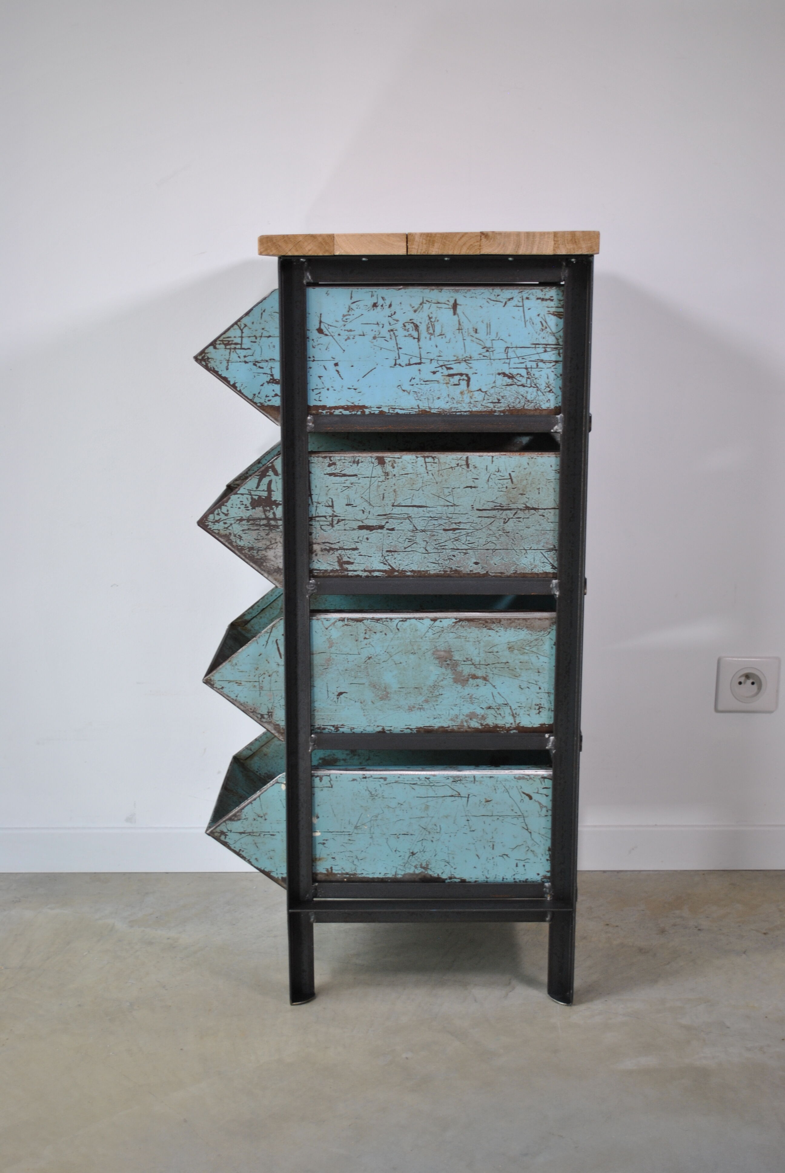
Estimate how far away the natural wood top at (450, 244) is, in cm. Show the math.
Edge pixels: (257, 244), (600, 242)
Real size ≈ 41.8 cm
Apparent size = sqrt((600 - 257)^2 + (244 - 242)^2) = 343 px
Focal length ≈ 1470 px
Distance from the camera = focal length * real size / apparent size = 1470 * 41.8 / 343 = 179.1 cm
